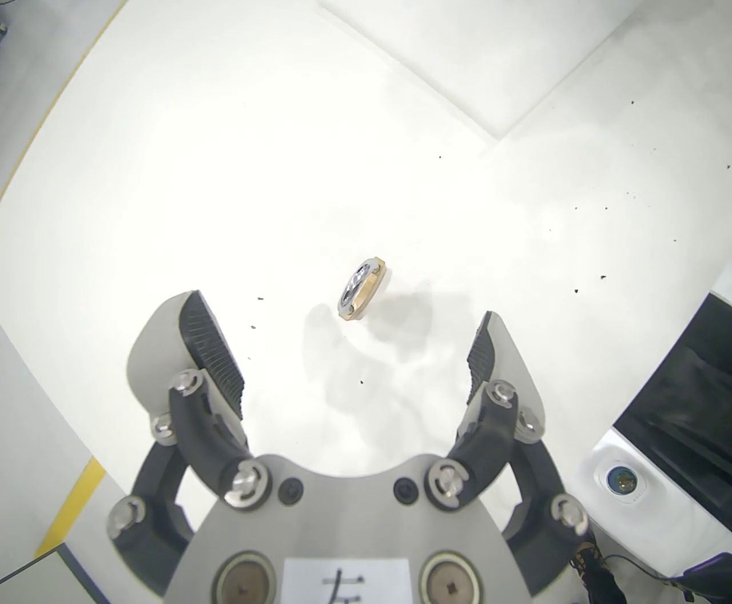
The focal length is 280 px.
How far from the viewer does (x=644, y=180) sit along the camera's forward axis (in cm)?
18.0

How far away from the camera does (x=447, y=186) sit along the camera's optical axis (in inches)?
7.86

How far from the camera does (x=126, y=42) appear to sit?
246mm

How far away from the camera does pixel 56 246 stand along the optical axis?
25.2 centimetres

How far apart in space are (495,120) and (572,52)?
83 mm

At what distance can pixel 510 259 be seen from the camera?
193mm

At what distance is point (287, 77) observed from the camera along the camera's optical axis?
0.218 m

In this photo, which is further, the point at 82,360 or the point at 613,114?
the point at 82,360

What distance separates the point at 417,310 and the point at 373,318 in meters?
0.033

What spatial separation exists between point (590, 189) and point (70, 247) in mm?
452

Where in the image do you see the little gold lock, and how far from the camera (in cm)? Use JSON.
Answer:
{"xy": [361, 290], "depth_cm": 15.7}

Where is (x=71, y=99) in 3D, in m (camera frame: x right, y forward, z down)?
(-0.301, 0.254, -0.214)

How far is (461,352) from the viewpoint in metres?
0.198

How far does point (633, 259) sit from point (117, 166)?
1.432 feet

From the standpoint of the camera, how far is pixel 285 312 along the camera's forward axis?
217mm

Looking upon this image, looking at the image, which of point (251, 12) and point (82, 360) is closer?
point (251, 12)

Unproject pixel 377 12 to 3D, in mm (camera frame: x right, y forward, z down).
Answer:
(17, 207, -235)

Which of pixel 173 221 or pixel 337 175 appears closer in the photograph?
pixel 337 175
